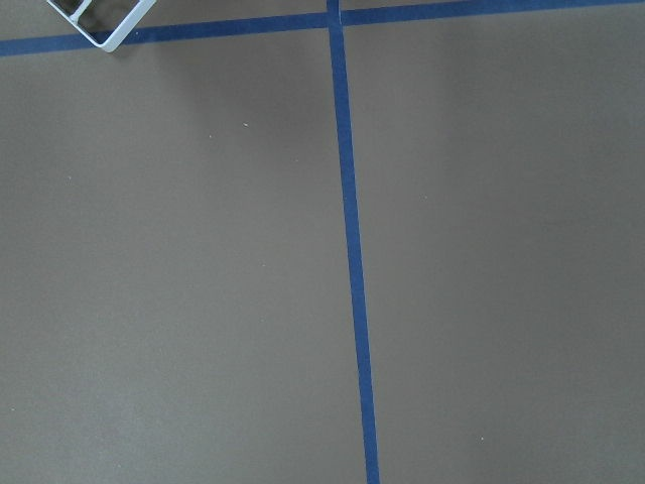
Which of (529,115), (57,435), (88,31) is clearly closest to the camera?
(88,31)

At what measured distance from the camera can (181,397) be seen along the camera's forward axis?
1.156 feet

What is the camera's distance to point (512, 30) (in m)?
0.319

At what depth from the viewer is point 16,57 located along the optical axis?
30.9cm

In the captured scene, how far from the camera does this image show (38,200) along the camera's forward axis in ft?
1.065

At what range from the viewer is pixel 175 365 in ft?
1.142

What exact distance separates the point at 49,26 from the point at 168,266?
0.579 ft

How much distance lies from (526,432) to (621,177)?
20.6cm

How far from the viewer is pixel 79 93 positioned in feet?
1.032

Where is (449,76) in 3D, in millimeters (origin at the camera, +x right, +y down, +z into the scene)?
(87, -116, 322)

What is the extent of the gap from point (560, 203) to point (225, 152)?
0.797 ft

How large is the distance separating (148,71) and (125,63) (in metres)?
0.016

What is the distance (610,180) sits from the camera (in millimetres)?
339

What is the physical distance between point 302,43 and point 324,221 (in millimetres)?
121

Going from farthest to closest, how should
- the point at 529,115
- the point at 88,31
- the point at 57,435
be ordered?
the point at 57,435, the point at 529,115, the point at 88,31

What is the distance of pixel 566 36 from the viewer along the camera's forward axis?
0.321m

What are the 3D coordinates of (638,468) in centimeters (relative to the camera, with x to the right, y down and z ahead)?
(25.7, 18.2, 37.8)

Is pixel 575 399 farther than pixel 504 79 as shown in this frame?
Yes

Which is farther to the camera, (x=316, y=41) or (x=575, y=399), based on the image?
(x=575, y=399)

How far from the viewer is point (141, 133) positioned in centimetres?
32.0

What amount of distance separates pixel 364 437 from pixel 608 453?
0.651 ft

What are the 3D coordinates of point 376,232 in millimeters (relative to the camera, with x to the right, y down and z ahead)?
(39, -9, 338)

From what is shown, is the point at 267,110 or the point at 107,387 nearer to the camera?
the point at 267,110
